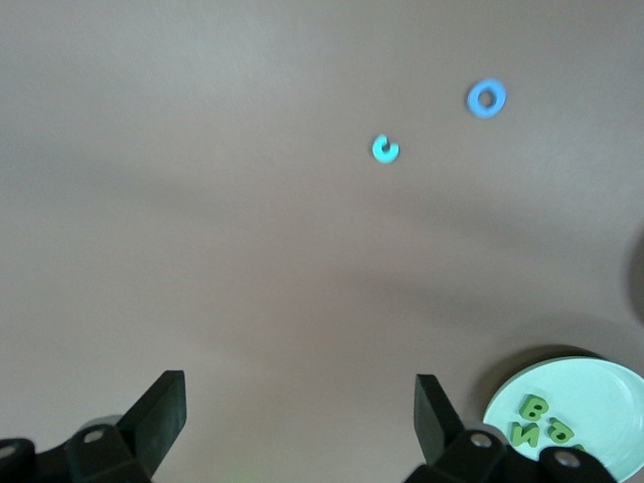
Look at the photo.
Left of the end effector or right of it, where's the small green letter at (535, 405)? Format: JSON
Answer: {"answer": "right"}
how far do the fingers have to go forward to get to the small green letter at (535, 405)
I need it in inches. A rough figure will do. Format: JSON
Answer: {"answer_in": 11}
